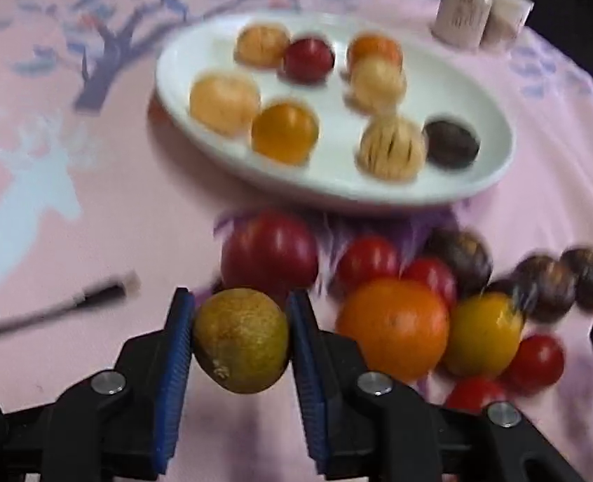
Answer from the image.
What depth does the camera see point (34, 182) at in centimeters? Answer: 21.0
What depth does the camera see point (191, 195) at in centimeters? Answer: 23.0
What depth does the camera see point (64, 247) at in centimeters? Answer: 18.9
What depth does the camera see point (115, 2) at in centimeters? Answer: 40.4
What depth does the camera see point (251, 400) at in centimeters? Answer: 16.3
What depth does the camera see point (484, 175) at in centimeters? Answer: 25.1
